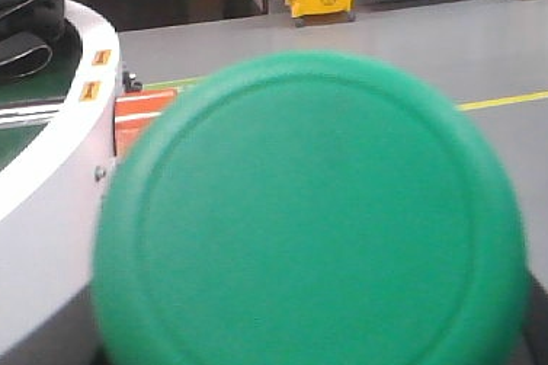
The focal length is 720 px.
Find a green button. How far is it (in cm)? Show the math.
Location: (308, 258)
Edge pixels: (93, 259), (526, 259)
Size in the image = 526 - 93 = 433 px
Actual size ≈ 4.3 cm
Depth = focal length × actual size / size in the image = 720 × 4.3 / 433 = 7.2 cm
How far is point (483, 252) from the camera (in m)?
0.071
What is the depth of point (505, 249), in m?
0.071
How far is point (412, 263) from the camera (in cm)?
7.0
